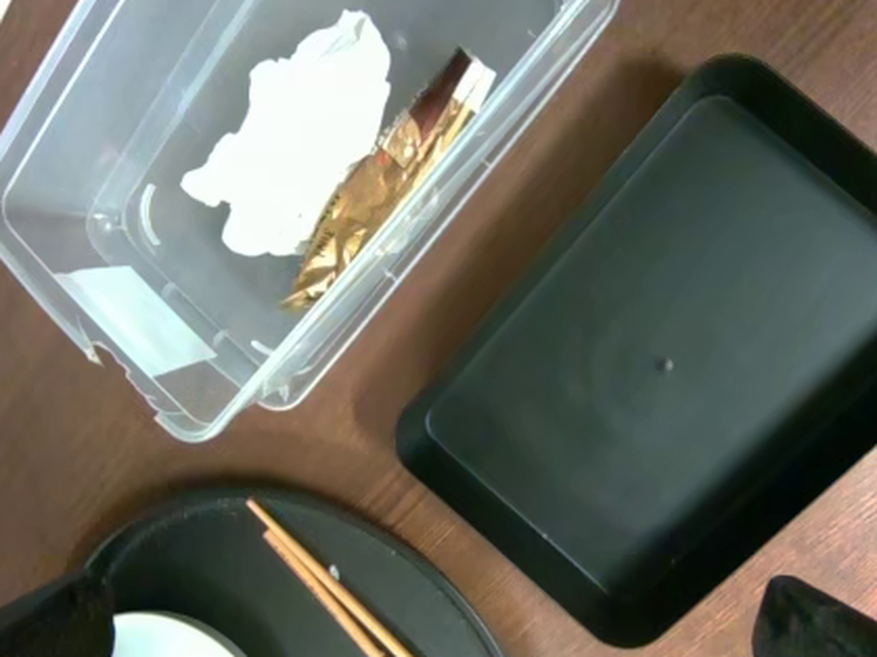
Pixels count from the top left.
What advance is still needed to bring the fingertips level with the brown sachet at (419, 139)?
30.8 cm.
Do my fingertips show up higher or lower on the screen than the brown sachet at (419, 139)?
Lower.
